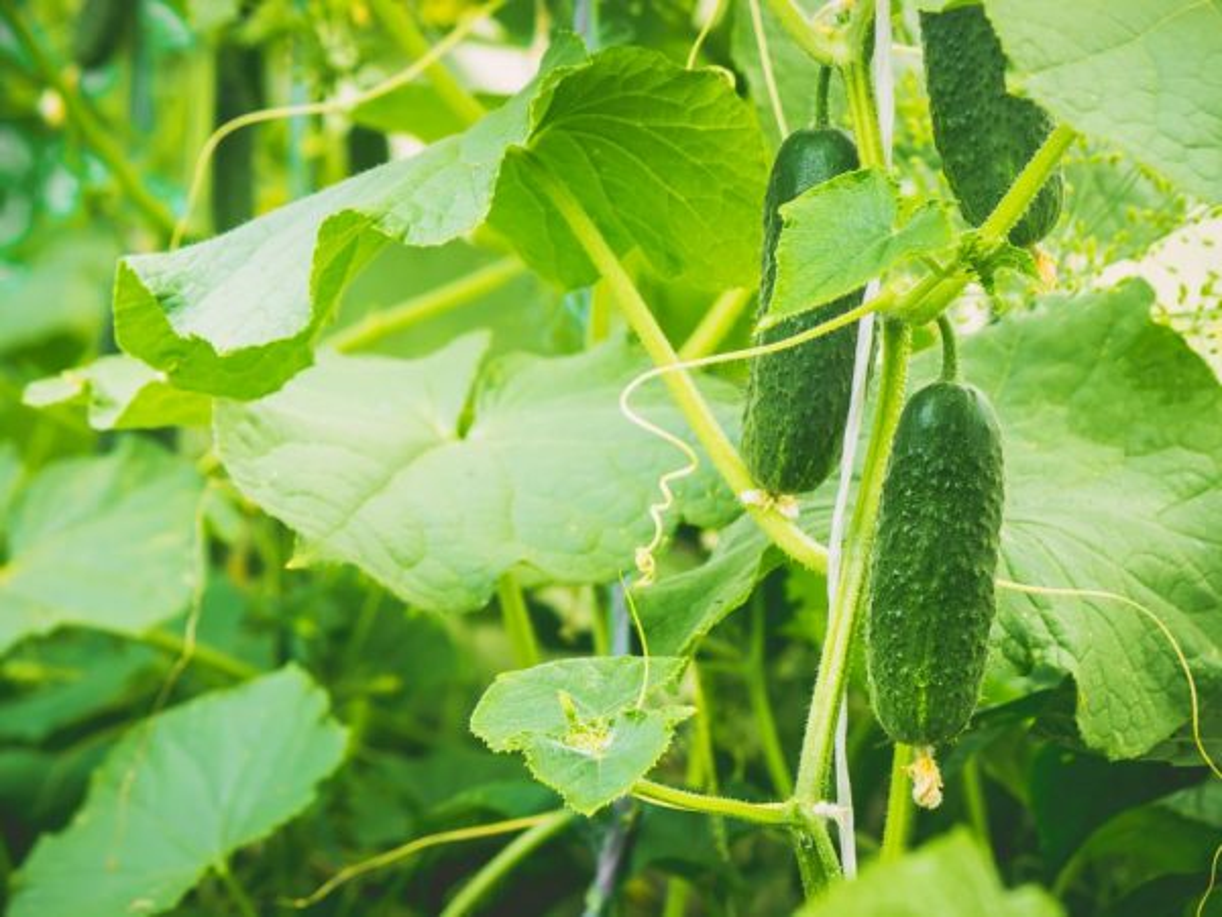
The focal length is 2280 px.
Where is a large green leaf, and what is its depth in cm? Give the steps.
Position in the image: (445, 190)
Opposite edges: (121, 331), (750, 123)
Span in pixels = √((750 - 121)² + (331 - 123)²) = 662 px
Physical span ≈ 20.7 cm
Distance from the camera = focal length × physical span / span in pixels = 2280 × 20.7 / 662 = 71.3 cm
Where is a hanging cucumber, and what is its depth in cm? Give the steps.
Position in the image: (935, 563)
Opposite edges: (915, 742), (952, 351)
Span in pixels = √((952 - 915)² + (742 - 351)²) = 393 px
Physical span ≈ 10.2 cm
Distance from the camera = focal length × physical span / span in pixels = 2280 × 10.2 / 393 = 59.2 cm
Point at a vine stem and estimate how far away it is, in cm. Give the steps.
Position in the image: (677, 380)
Opposite edges: (530, 159), (819, 571)
Span in pixels = √((819 - 530)² + (571 - 159)²) = 503 px
Physical span ≈ 15.5 cm
Distance from the camera = focal length × physical span / span in pixels = 2280 × 15.5 / 503 = 70.3 cm
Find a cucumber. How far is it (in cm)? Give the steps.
Position in the image: (803, 369)
Opposite edges: (791, 492), (811, 133)
Span in pixels = √((811 - 791)² + (492 - 133)²) = 360 px
Physical span ≈ 10.1 cm
Distance from the camera = focal length × physical span / span in pixels = 2280 × 10.1 / 360 = 64.0 cm
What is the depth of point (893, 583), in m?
0.595
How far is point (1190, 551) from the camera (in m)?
0.719
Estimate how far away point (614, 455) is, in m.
0.798
